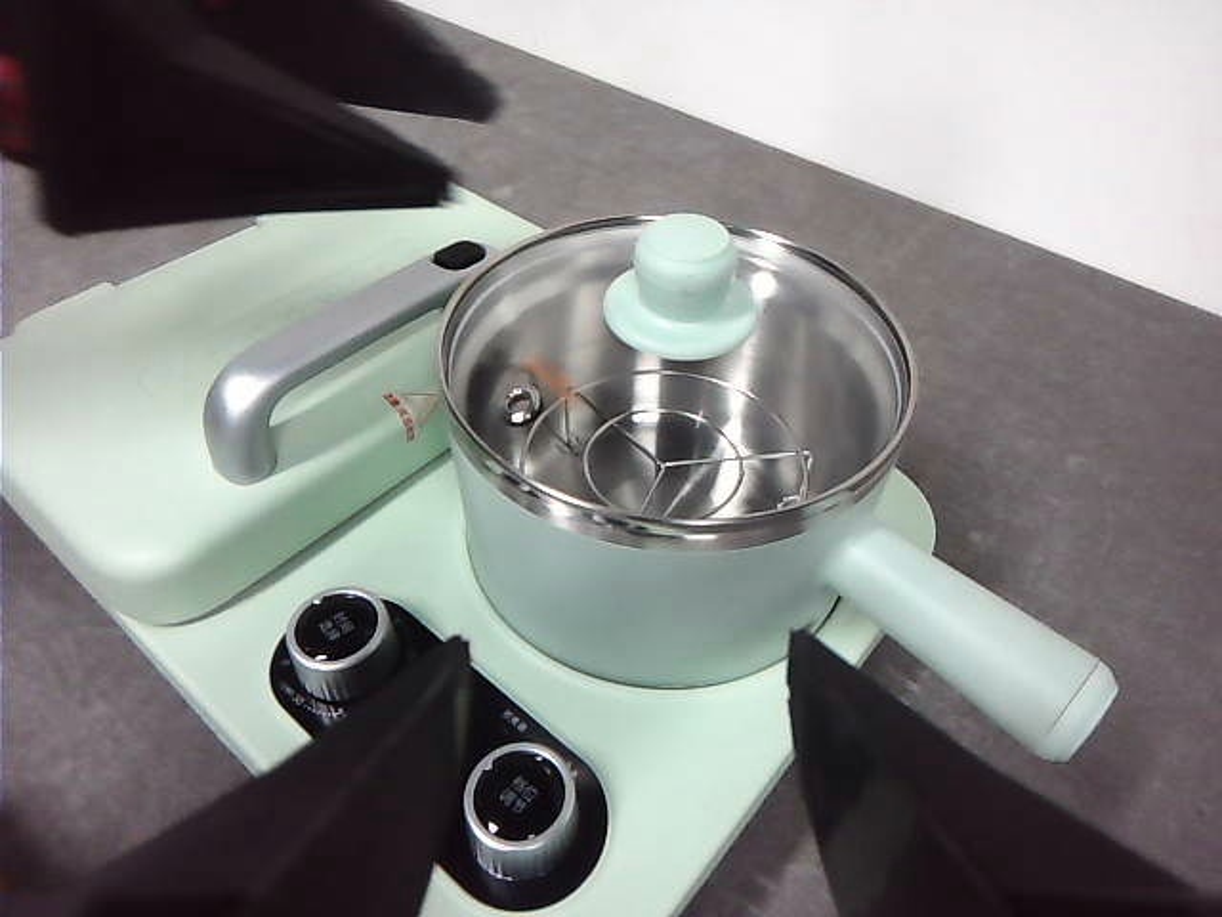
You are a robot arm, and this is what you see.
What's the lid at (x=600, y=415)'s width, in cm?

roughly 9.8cm

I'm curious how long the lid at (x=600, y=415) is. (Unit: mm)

roughly 153mm

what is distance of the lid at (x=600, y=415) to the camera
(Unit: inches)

roughly 13.3in

